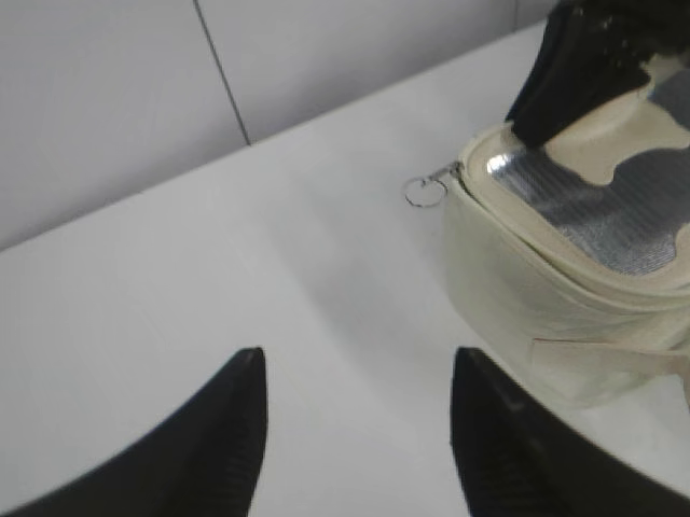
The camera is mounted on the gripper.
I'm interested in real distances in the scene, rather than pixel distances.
What is the distance between the point at column 359, row 196 and the point at column 107, row 329, measured point to point?
Answer: 25.4 centimetres.
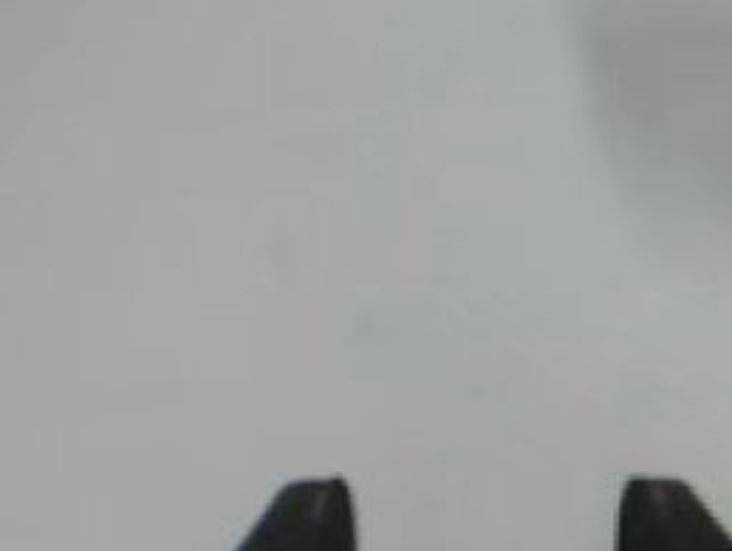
What is the distance between the point at column 185, row 131 and the point at column 399, row 501, measured point to point?
Answer: 18.5 centimetres.
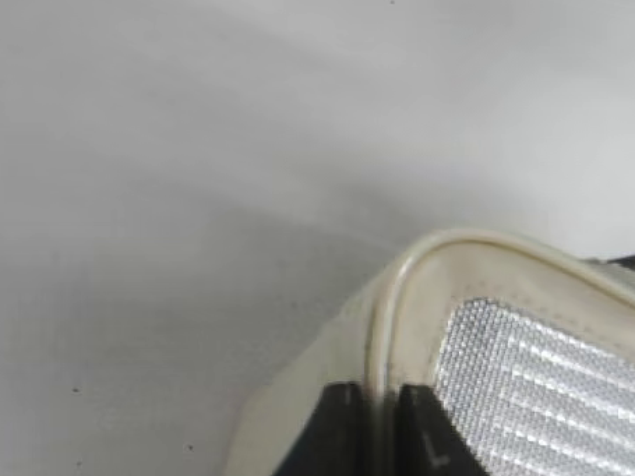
What is the distance between the point at column 162, row 271 and the point at column 293, row 159, measured point to point?
Answer: 7.3 centimetres.
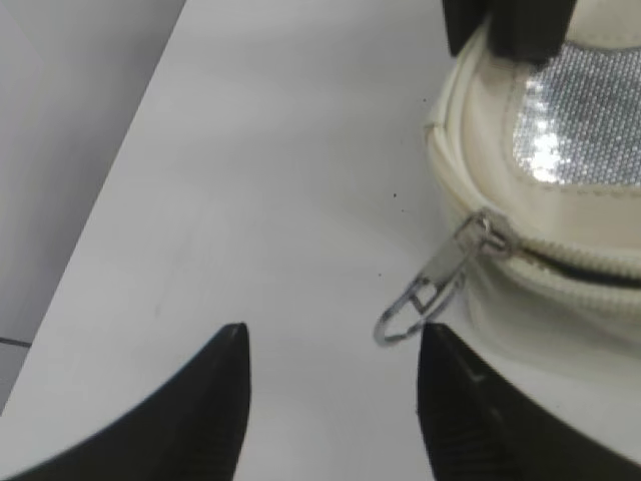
What is the distance between the point at column 301, row 404 and the point at column 525, row 413, measured point to point?
Answer: 19.1 centimetres.
